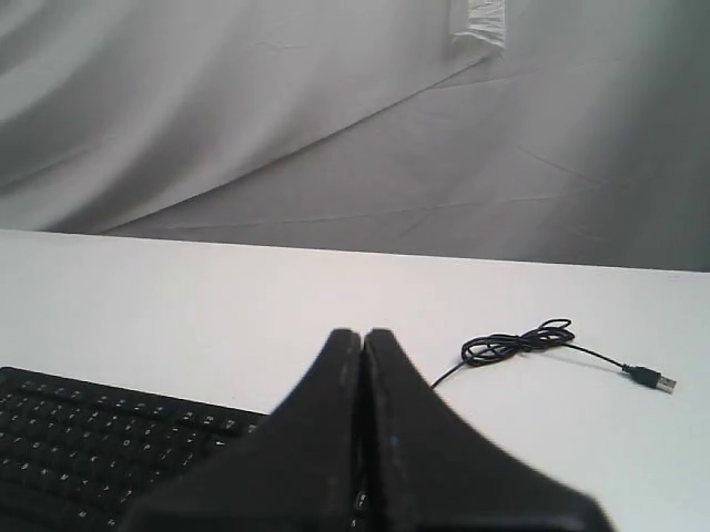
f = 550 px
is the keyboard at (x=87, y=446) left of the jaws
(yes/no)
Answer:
yes
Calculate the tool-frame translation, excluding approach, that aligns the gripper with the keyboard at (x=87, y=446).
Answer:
left: 7.9 inches and down: 8.5 inches
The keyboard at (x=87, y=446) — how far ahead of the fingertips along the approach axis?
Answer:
9.4 inches
